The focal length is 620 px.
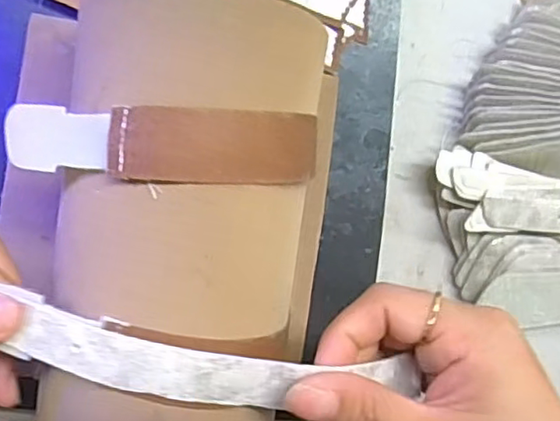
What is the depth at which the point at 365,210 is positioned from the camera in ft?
1.16

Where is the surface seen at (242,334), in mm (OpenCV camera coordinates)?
(-13, 44, 219)

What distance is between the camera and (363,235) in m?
0.35

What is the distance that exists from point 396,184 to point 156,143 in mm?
206

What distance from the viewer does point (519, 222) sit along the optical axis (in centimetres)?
35.7

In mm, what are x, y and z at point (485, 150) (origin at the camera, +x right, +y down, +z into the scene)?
(117, -35, 361)

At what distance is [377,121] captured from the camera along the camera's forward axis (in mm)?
349

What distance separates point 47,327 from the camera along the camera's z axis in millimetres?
214

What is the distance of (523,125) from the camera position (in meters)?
0.35

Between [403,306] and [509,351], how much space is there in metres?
0.04

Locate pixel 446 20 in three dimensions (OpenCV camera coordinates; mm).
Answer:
(99, -114, 378)

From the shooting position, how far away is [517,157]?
0.36m

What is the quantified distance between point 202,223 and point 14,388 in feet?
0.37

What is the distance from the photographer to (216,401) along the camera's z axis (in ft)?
0.71

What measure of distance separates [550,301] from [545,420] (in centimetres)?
17.4

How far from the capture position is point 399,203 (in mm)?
380
